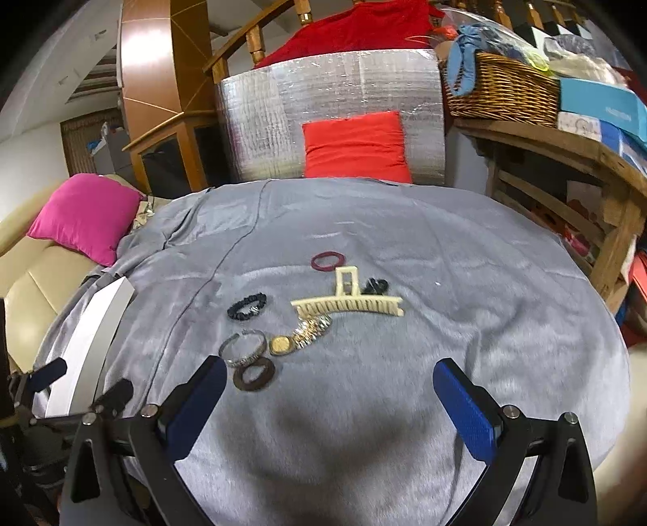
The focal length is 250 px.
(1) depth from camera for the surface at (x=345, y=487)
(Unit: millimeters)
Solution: approximately 151 millimeters
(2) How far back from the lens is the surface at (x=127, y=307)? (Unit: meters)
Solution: approximately 0.390 meters
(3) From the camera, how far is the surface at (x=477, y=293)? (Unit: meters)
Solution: approximately 0.301 meters
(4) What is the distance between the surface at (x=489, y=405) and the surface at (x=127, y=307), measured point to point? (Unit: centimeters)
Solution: approximately 56.8 centimeters
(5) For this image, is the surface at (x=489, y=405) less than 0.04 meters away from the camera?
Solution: no
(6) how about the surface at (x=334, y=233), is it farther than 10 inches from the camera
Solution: yes
